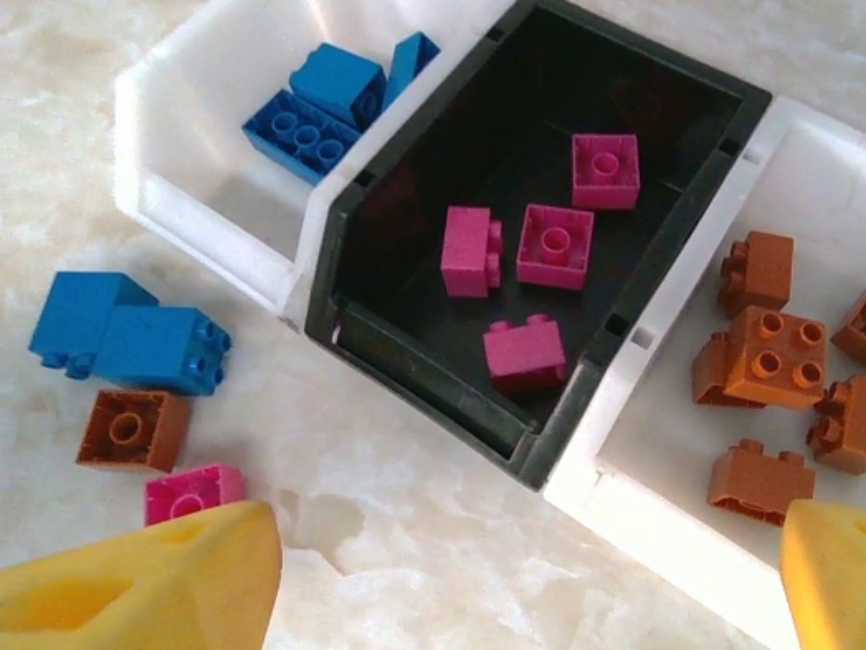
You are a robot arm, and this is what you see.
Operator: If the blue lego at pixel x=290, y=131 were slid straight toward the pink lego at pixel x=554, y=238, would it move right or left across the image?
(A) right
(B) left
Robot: (A)
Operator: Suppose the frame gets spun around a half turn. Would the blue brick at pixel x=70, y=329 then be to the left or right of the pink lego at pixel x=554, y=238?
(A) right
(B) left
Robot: (A)
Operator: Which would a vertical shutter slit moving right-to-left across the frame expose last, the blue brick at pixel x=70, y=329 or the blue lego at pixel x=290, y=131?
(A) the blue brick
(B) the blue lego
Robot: (A)
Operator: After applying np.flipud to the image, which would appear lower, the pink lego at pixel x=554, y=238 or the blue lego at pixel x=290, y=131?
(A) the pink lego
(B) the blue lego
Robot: (B)
